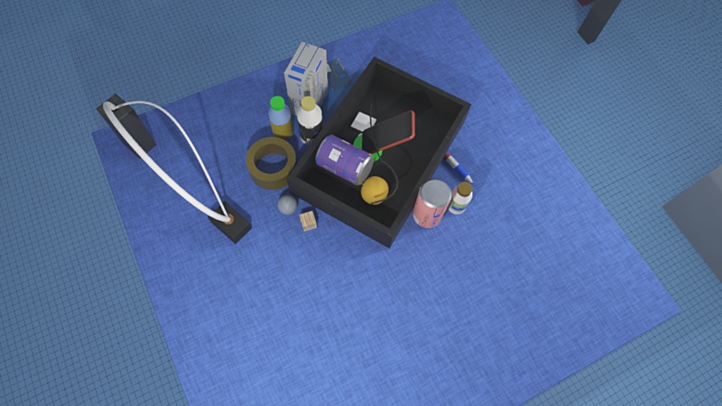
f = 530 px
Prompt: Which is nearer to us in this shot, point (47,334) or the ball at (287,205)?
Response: the ball at (287,205)

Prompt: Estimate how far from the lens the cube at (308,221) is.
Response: 1139 mm

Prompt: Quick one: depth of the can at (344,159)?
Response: 1120 mm

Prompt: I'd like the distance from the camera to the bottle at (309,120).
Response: 1150 mm

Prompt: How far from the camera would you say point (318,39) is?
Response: 2289 mm

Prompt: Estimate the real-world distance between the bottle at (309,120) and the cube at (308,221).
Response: 220 mm

